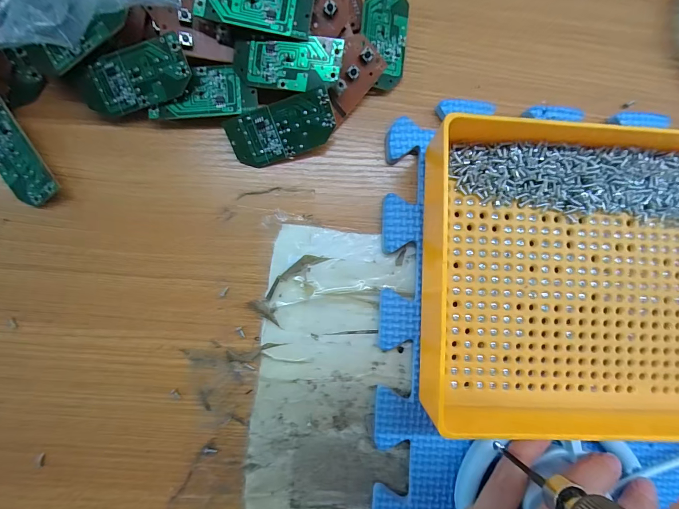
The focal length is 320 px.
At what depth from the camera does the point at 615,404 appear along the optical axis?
6.88 inches

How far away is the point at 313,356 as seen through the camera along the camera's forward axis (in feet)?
0.608

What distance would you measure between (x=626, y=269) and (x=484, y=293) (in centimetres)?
8.2

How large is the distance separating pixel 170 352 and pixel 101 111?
142 mm

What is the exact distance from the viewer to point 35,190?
178 mm

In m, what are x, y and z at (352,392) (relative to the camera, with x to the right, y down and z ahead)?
(0.007, 0.080, 0.187)

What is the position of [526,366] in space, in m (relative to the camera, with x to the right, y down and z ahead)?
(0.101, 0.060, 0.173)

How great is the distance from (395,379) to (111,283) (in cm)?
17.2

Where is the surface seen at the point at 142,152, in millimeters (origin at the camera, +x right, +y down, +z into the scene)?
(-116, -60, 189)

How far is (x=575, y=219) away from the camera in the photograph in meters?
0.179

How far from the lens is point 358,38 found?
179 millimetres

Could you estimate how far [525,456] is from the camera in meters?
0.161

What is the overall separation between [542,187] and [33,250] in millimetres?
284

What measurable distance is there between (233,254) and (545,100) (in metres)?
0.215

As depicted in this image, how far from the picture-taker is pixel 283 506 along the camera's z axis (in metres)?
0.180

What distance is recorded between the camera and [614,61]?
0.209 m

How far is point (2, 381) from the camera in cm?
18.0

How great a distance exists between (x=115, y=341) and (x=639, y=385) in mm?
292
